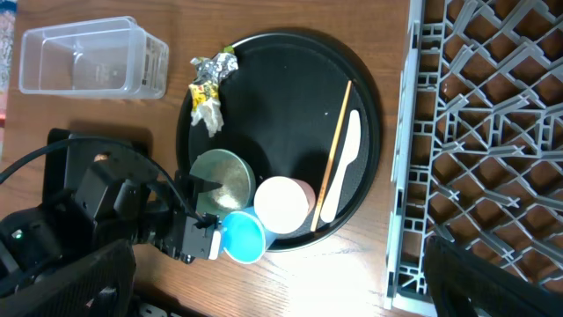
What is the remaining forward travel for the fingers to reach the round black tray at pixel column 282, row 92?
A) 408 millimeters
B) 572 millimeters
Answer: A) 408 millimeters
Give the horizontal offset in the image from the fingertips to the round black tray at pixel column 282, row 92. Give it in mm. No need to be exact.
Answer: Right 4 millimeters.
